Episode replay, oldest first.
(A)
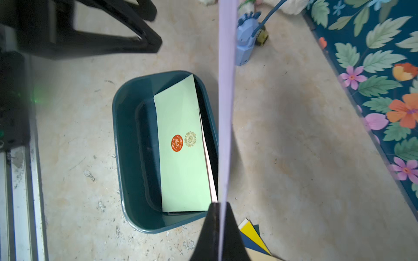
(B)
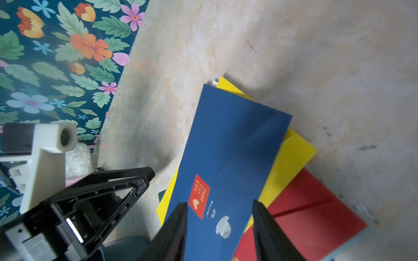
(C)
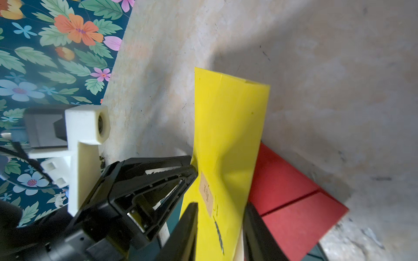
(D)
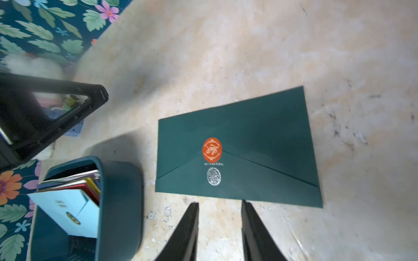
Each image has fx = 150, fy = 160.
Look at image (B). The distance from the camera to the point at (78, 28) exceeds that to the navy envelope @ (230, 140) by 23 cm.
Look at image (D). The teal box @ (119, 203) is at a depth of 20 cm.
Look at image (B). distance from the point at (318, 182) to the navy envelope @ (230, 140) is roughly 7 cm
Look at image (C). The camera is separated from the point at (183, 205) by 20 cm.
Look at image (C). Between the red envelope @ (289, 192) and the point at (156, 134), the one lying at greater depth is the point at (156, 134).
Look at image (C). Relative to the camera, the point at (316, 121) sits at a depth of 11 cm.
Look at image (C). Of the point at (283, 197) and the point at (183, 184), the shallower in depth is the point at (283, 197).
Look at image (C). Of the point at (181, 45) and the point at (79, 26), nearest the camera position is the point at (181, 45).
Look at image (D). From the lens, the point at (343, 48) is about 14 cm away.
